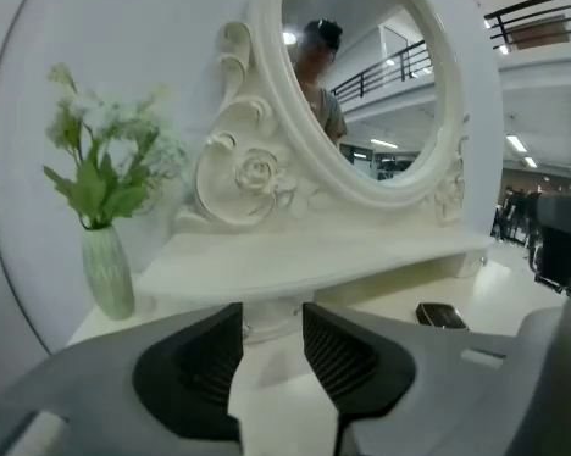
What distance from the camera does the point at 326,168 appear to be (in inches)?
10.89

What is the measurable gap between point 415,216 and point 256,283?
1.301 feet

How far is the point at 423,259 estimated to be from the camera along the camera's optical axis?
0.256m

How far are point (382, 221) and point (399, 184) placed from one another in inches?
3.35

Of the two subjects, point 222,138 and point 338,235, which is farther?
point 338,235

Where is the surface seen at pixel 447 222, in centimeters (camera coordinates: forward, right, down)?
(42.4, 45.2, -0.9)

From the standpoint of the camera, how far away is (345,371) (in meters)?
0.067

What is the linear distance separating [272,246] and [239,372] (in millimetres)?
160

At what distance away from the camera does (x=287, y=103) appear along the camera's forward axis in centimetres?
23.0

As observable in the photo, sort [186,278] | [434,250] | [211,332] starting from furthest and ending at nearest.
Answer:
[434,250] → [186,278] → [211,332]

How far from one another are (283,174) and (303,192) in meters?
0.043

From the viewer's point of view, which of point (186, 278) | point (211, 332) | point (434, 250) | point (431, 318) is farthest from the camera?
point (434, 250)

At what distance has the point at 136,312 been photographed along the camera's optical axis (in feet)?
0.687

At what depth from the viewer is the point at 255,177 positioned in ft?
0.803

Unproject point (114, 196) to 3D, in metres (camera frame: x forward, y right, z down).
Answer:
(0.158, -0.192, -0.032)

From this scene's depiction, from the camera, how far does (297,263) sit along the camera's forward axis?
0.218m

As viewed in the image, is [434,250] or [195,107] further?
[434,250]

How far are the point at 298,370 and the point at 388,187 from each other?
33.1 cm

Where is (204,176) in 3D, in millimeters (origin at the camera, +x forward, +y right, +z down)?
(242, -116, -73)

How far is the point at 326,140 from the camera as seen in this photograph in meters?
0.261

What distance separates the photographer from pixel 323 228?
32.2cm

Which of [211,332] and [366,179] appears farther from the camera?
[366,179]

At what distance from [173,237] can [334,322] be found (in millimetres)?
264
